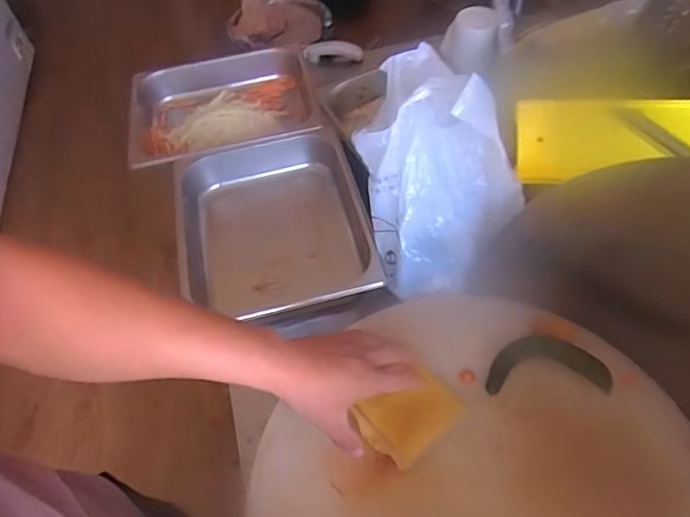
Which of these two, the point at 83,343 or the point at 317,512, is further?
the point at 317,512

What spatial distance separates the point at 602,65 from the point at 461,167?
30.4cm

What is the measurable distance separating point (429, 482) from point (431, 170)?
1.110 ft

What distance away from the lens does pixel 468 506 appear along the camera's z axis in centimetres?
52.3

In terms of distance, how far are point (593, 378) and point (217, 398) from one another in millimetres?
1221

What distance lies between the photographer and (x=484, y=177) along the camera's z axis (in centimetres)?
63.7

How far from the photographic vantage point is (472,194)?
2.127ft

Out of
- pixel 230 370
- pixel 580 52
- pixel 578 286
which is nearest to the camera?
pixel 230 370

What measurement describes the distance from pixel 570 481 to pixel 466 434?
106 millimetres

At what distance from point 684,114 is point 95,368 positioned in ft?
2.155

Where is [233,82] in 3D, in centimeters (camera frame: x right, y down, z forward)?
(-21.0, -33.2, 99.7)

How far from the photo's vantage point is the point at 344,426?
1.666 ft

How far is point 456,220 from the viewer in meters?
0.646

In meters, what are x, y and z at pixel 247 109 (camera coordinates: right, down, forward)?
(-0.171, -0.262, 0.929)

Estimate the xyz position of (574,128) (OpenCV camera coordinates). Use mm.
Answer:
(271, -154, 625)

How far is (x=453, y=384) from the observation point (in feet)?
1.959

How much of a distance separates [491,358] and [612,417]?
13.3cm

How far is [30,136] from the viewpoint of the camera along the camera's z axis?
78.38 inches

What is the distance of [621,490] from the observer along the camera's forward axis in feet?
1.641

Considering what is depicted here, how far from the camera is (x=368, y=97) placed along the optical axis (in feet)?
3.149

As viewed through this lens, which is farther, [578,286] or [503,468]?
[578,286]

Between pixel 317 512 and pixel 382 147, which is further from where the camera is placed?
pixel 382 147

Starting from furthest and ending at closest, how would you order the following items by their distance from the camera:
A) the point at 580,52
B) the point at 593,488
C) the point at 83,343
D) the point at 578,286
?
the point at 580,52
the point at 578,286
the point at 593,488
the point at 83,343
